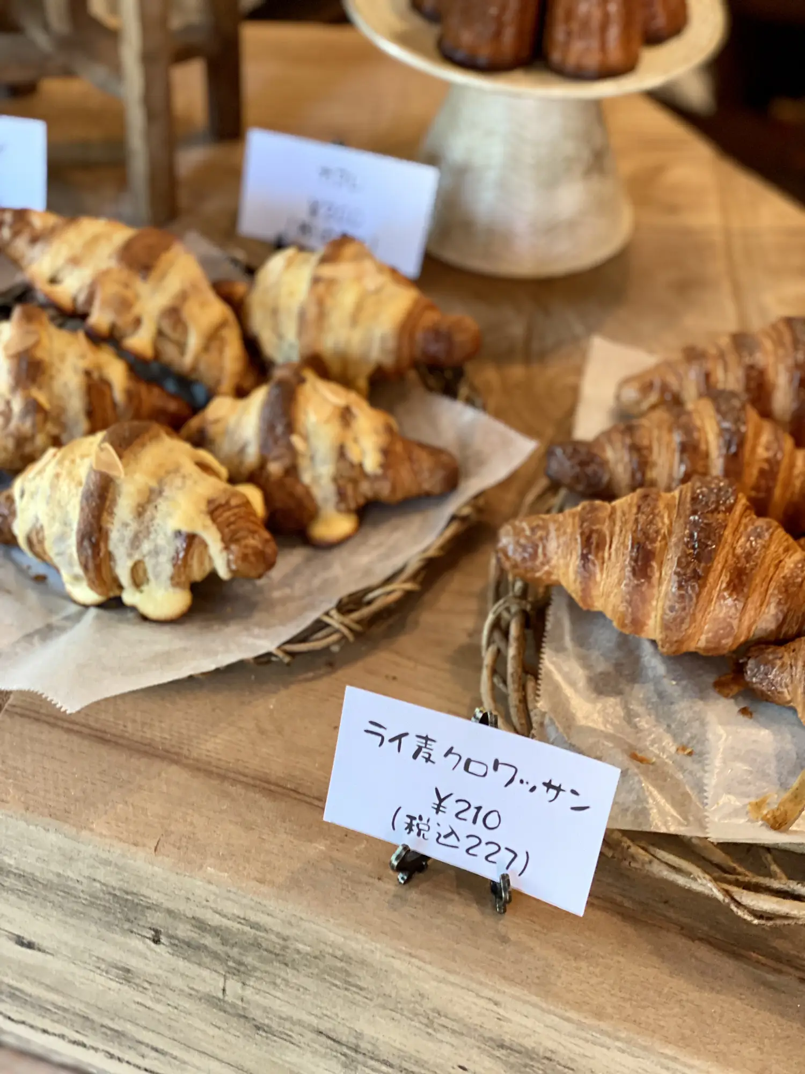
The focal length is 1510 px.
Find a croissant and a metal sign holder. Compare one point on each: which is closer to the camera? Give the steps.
Croissant: at (316, 453), depth ≈ 58.5 cm
Metal sign holder: at (421, 861), depth ≈ 49.8 cm
Comparison: 49.8 < 58.5
Closer: metal sign holder
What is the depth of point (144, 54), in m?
0.69
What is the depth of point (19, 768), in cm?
52.1
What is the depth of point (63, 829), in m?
0.50
